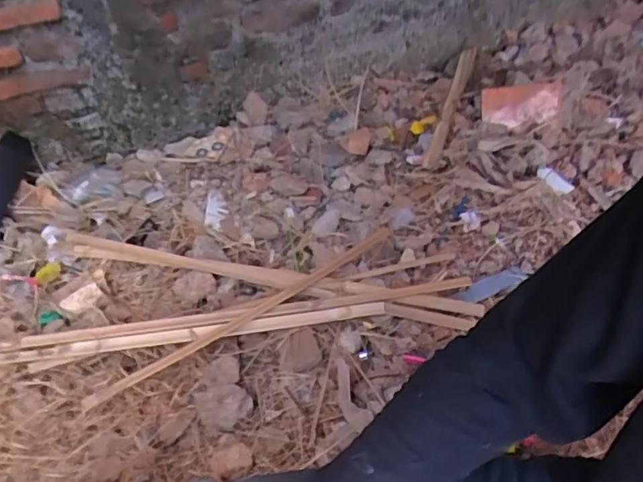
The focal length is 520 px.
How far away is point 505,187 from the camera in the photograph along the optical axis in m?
1.128

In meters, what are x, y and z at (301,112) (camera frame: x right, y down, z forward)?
(-0.051, -0.335, 1.354)

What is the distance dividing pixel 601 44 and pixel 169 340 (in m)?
1.640

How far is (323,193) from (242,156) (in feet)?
0.783

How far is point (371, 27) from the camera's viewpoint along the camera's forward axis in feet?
4.646

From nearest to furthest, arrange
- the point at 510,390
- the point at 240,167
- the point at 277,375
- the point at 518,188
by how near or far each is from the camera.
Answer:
the point at 510,390 < the point at 277,375 < the point at 518,188 < the point at 240,167

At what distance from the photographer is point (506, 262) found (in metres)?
1.059

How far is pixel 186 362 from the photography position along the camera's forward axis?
0.892 m

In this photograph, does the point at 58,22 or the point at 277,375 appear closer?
the point at 277,375

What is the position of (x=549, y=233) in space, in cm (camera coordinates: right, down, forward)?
(48.0, -1.5, 109.7)

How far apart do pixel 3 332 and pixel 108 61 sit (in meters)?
0.653

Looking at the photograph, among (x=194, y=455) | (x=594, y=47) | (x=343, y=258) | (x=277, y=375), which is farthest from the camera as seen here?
(x=594, y=47)

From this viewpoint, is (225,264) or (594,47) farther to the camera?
(594,47)

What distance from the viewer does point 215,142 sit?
1.294 meters

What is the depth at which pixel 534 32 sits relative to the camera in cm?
167.9

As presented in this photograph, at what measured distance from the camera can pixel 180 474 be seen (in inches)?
30.18

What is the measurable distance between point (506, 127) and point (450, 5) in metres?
0.459

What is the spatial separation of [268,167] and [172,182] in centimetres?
23.2

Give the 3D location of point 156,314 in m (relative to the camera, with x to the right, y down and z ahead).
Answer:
(-0.306, 0.137, 0.967)

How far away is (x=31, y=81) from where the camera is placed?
1.177m

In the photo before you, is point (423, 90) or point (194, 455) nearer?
point (194, 455)

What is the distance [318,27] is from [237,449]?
1077 mm

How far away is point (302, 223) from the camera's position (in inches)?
43.73
